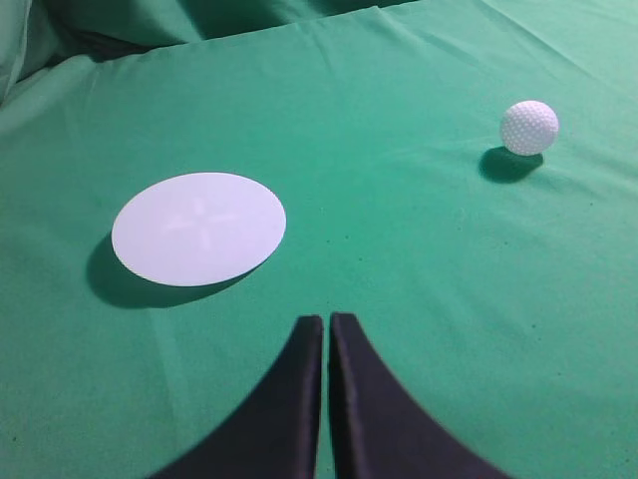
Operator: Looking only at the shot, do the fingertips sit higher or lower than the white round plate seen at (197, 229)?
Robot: Lower
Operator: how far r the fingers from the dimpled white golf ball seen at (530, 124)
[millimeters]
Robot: 287 mm
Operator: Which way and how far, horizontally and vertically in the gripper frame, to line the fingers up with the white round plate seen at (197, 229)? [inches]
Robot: 3 in to the left; 2 in down
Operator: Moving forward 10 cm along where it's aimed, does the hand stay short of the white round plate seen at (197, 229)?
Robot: Yes
